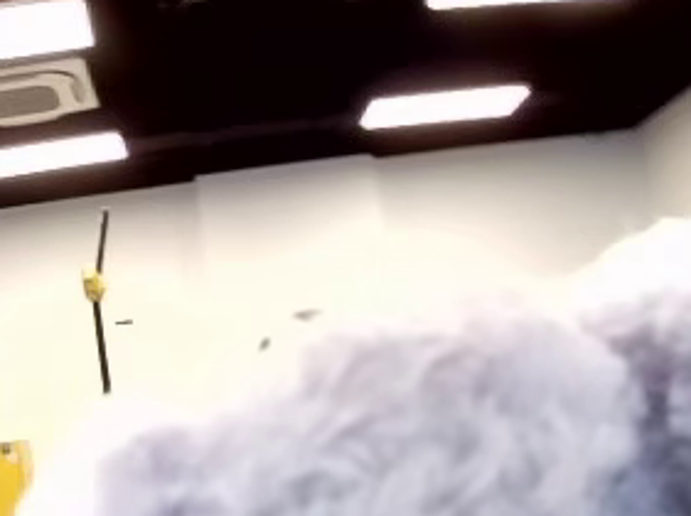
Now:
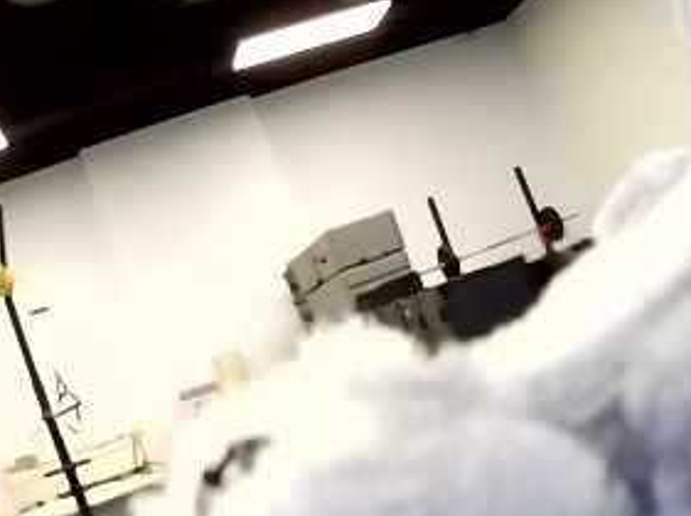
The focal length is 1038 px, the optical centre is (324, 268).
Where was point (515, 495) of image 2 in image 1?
[541, 351]
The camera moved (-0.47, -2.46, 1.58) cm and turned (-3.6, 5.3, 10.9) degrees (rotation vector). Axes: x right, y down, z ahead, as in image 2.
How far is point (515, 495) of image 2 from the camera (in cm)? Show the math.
Match in image 1: (541, 351)
Lens distortion: too large to triangulate
Depth ≈ 10.1 cm
